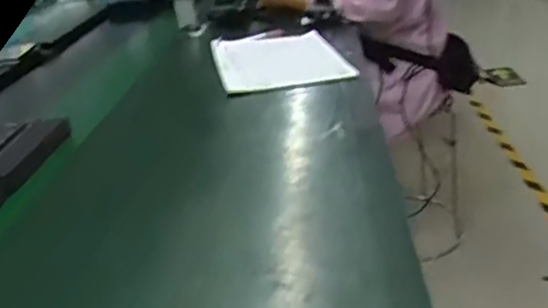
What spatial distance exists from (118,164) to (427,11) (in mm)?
666

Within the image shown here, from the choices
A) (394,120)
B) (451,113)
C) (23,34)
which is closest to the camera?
(394,120)

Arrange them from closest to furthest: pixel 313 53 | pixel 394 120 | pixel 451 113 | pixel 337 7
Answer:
pixel 313 53, pixel 337 7, pixel 394 120, pixel 451 113

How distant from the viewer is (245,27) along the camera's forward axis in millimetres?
1380

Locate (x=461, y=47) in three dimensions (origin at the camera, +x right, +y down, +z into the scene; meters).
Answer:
(0.415, -0.236, 1.294)

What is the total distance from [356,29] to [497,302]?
92.7cm

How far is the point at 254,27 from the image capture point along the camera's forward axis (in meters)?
1.361

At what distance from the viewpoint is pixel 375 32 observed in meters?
1.405

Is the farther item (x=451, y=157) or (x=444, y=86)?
(x=451, y=157)

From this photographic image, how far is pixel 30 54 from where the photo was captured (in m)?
1.318

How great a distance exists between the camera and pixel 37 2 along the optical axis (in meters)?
2.086

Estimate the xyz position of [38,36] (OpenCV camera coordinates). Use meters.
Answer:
(-0.843, -0.421, 2.097)

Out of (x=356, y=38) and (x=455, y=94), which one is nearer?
(x=356, y=38)

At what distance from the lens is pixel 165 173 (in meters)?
0.784

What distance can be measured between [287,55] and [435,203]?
3.097 ft

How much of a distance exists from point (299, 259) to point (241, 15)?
0.728 m

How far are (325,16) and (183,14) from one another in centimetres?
30.8

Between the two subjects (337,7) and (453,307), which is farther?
(453,307)

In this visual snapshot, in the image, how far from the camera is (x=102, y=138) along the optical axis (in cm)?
76.3

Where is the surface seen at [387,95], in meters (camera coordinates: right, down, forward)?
(0.263, -0.137, 1.355)

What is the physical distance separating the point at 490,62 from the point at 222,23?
62.46 inches

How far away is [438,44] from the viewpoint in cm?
126.3

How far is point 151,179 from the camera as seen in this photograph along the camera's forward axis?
0.765m
